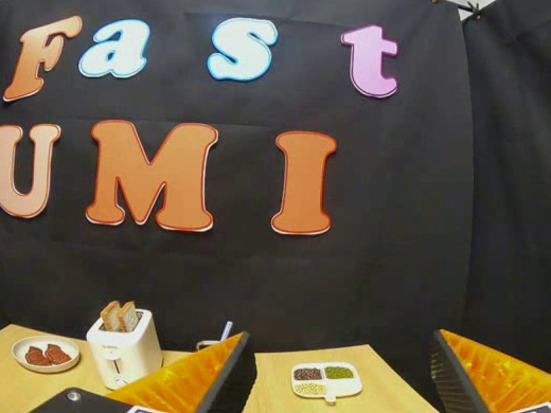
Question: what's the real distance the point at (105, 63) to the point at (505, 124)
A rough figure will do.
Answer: ~115 centimeters

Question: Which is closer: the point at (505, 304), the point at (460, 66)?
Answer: the point at (505, 304)

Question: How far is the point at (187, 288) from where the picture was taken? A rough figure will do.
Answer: ~82 centimeters

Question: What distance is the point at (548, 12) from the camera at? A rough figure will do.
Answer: ~56 centimeters

